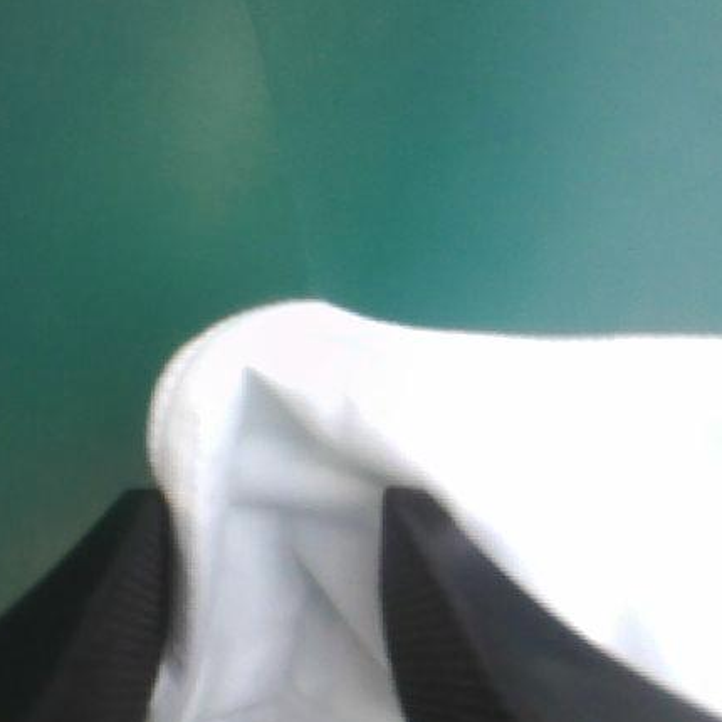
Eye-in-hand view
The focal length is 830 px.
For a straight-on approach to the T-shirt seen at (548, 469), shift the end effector 4.0cm to the right and 0.7cm up.
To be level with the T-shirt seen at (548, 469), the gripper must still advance 0.9cm.
